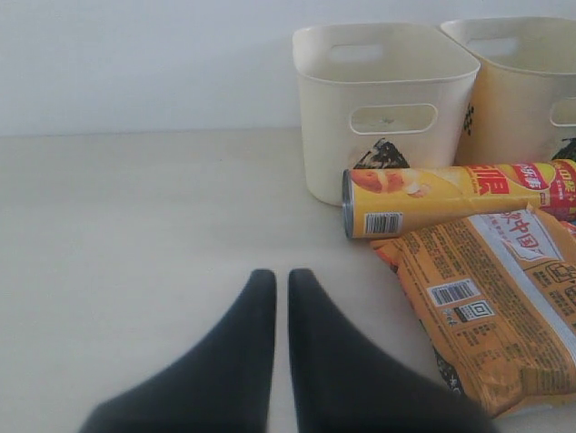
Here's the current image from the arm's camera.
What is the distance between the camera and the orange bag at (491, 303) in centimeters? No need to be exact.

~31 centimeters

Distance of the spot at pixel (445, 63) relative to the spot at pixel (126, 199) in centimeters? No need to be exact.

~39 centimeters

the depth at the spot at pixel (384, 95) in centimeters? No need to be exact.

~39 centimeters

